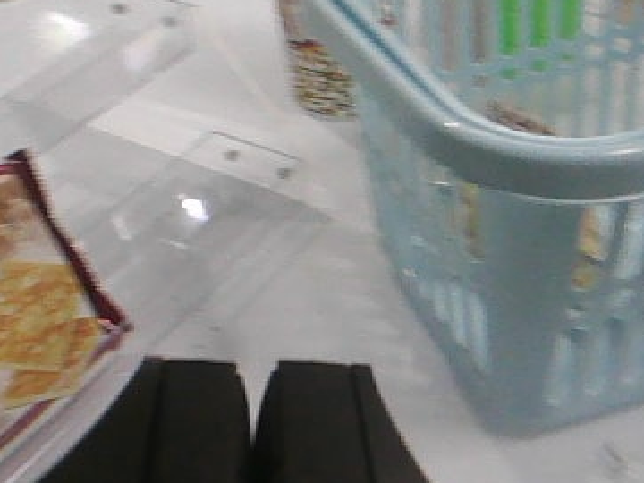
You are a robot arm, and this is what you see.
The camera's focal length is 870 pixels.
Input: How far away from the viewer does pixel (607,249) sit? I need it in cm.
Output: 35 cm
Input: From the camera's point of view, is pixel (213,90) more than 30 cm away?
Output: yes
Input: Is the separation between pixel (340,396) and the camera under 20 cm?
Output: yes
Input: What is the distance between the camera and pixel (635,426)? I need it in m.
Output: 0.44 m
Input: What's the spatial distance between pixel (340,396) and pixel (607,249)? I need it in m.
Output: 0.27 m
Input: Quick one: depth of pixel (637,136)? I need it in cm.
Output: 30 cm
